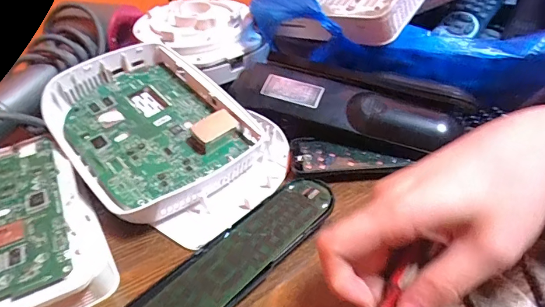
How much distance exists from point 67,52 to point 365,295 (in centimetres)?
37.8

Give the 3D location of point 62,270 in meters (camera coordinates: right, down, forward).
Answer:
(-0.128, 0.072, 0.246)

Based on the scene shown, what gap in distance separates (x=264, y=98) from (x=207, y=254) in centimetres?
15.4

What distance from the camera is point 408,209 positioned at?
0.179m

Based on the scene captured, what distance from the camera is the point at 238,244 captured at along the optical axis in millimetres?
279

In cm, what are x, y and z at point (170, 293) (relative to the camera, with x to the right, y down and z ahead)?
(-6.6, 9.0, 25.8)

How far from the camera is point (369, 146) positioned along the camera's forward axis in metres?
0.345

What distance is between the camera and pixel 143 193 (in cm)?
31.6

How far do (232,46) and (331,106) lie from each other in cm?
14.1

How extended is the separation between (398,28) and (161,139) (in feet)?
0.787

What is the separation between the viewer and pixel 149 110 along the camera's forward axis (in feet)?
1.266

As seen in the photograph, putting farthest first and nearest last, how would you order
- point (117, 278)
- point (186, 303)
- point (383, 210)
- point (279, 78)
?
point (279, 78), point (117, 278), point (186, 303), point (383, 210)

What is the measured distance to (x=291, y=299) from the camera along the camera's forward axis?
0.867ft

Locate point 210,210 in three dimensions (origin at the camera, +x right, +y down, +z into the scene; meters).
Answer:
(-0.049, 0.045, 0.319)

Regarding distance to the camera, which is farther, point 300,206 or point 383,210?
point 300,206

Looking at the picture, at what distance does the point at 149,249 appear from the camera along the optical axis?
0.976ft

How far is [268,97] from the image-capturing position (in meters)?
0.365

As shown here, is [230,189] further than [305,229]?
Yes

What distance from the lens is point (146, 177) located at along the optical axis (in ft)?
1.068

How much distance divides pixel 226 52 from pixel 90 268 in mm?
253

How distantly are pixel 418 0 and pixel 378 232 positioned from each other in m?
0.287

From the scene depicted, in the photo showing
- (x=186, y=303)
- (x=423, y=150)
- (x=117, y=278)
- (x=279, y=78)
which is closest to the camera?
(x=186, y=303)
